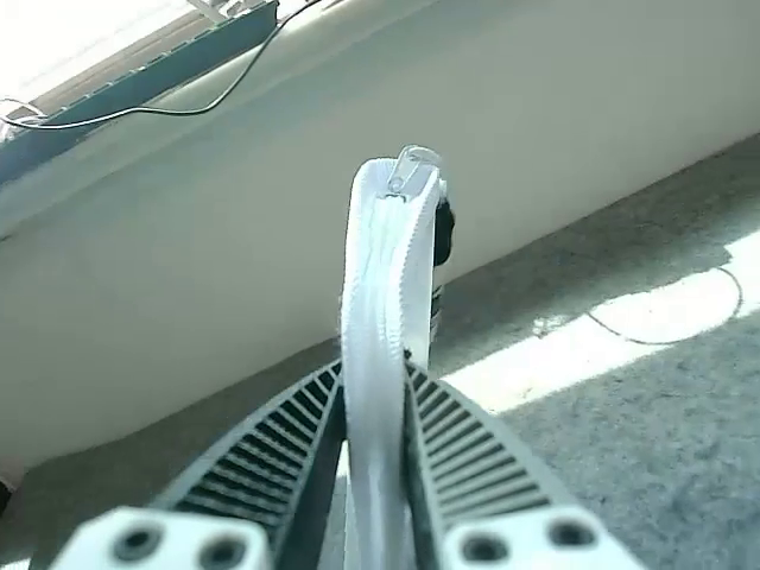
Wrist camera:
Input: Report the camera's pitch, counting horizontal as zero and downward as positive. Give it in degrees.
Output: about 27 deg
